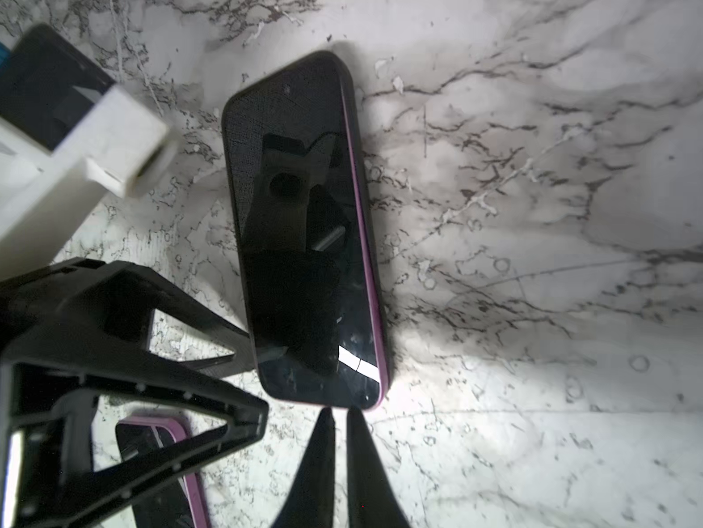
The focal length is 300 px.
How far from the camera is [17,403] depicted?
0.078m

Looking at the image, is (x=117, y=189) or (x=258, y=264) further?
(x=258, y=264)

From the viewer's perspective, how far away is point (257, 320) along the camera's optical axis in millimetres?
157

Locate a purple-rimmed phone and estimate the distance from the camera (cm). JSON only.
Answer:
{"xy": [159, 502], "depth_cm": 21.0}

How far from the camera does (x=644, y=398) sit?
0.110 meters

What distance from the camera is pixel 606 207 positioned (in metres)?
0.108

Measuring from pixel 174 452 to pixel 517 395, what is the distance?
134 millimetres

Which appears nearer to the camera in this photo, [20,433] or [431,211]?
[20,433]

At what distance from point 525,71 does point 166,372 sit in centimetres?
16.3

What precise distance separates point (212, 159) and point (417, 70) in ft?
0.392

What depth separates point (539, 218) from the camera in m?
0.115

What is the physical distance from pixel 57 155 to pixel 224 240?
8.7cm

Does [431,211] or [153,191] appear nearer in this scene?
[431,211]

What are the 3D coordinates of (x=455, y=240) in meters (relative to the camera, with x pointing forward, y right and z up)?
(0.127, 0.043, 0.009)

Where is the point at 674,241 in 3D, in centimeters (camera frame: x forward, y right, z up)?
(10.2, 10.6, 0.7)

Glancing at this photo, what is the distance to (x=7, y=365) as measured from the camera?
0.247 ft

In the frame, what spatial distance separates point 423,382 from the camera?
139 millimetres

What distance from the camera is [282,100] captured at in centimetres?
13.6
